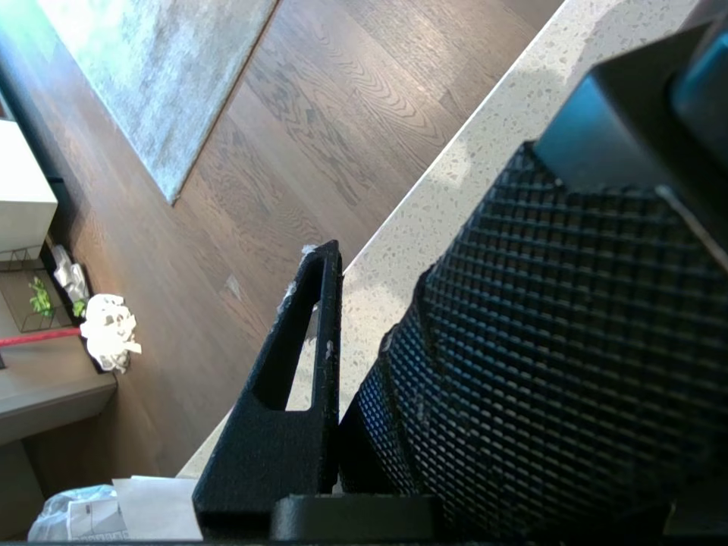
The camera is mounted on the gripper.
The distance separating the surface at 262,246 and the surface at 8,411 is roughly 1.31 m.
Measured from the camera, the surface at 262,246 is 1.70 m away.
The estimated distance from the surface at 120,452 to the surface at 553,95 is 2.69 m.
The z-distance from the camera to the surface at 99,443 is 2.50 m.
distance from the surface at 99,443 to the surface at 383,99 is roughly 2.31 m
